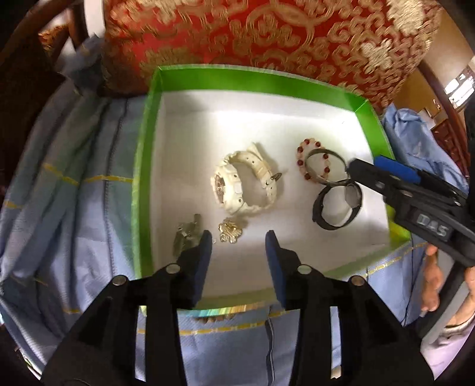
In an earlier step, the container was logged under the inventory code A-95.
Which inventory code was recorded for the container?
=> A-95
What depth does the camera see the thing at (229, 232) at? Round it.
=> Close to 17 cm.
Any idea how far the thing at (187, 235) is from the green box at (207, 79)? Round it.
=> They're about 15 cm apart.
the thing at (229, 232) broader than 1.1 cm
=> yes
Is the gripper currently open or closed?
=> It appears to be open.
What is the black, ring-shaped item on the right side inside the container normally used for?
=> It appears to be a bracelet or bangle, which is normally worn around the wrist as jewellery.
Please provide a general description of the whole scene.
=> A green-rimmed container with a white interior holds several ring-shaped items resembling bracelets, along with a few small shiny pieces. It rests on blue patterned fabric, with red and gold ornate material behind it. Black gripper parts extend into view from the right and the bottom.
